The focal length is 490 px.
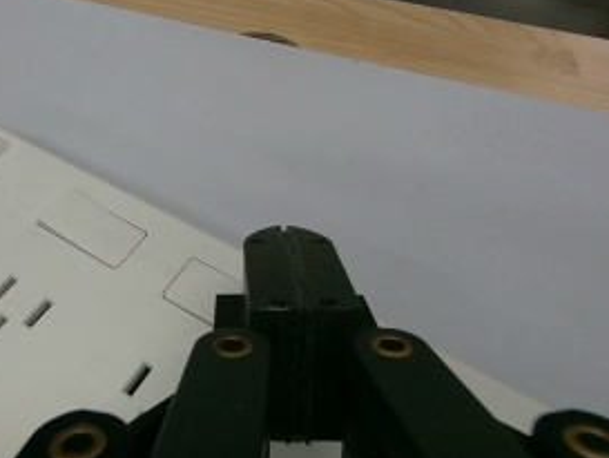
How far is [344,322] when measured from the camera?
0.079m

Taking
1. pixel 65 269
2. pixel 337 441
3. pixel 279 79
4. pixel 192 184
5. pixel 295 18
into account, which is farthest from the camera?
pixel 295 18

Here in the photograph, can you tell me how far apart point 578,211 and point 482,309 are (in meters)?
0.058

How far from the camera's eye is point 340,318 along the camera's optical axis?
3.09 inches

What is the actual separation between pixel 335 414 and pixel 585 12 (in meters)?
1.827

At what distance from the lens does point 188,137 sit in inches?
7.31

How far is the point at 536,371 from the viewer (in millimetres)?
143

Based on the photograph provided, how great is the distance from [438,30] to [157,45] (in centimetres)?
15.7

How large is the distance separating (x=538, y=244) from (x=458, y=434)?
13.0 centimetres

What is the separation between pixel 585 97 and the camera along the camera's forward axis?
0.257 m

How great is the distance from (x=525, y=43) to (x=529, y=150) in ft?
0.377

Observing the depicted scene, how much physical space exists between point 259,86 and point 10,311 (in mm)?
138

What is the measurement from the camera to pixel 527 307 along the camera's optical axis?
0.155 meters

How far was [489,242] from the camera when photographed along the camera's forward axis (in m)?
0.169

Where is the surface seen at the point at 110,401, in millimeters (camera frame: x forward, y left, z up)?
(100, 42, -37)

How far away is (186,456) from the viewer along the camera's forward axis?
0.050 meters

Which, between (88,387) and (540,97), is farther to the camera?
(540,97)

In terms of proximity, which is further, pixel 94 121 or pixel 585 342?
pixel 94 121

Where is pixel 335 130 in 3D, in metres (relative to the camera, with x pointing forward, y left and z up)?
(0.195, -0.012, 0.039)

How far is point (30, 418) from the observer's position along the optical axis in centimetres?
9.6

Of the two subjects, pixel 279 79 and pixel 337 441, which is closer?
pixel 337 441

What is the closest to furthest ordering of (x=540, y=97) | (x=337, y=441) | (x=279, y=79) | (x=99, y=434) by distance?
1. (x=99, y=434)
2. (x=337, y=441)
3. (x=279, y=79)
4. (x=540, y=97)

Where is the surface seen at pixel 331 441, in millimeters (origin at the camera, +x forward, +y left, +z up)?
(82, -4, -36)
